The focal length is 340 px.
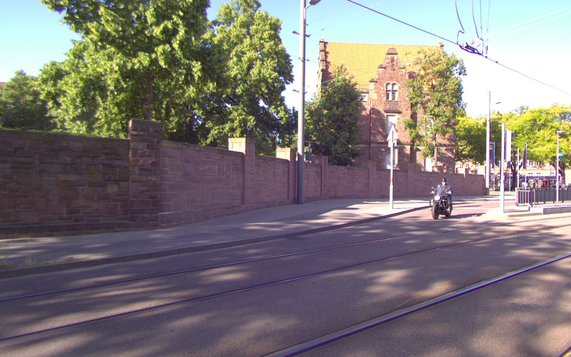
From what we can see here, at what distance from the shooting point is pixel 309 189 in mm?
19606

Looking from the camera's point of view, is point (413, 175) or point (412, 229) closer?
point (412, 229)

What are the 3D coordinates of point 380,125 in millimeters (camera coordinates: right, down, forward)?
(12141, -6489, 42832)

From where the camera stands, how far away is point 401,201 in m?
19.8

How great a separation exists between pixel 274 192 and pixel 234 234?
23.2ft

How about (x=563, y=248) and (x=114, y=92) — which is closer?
(x=563, y=248)

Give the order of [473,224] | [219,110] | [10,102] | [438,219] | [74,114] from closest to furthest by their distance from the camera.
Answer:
[473,224], [438,219], [74,114], [219,110], [10,102]

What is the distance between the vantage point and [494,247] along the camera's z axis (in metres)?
7.39

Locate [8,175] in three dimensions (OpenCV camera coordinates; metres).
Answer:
(-6.05, -0.06, 7.80)

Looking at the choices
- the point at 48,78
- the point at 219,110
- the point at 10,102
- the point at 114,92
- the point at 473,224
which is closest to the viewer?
the point at 473,224

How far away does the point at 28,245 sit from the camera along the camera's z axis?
6979 millimetres

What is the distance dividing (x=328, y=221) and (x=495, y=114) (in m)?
60.0

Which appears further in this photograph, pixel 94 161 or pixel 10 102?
pixel 10 102

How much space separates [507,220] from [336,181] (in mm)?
10915

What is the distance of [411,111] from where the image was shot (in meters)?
43.4

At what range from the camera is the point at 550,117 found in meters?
49.3

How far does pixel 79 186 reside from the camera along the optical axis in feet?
27.8

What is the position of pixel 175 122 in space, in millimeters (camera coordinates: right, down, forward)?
(-10639, -5172, 33688)

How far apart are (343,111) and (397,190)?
732cm

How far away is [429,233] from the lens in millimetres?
9556

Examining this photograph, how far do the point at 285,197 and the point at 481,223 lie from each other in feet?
27.7

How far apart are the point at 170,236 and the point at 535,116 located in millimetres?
55579

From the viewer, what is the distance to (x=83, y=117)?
50.4ft
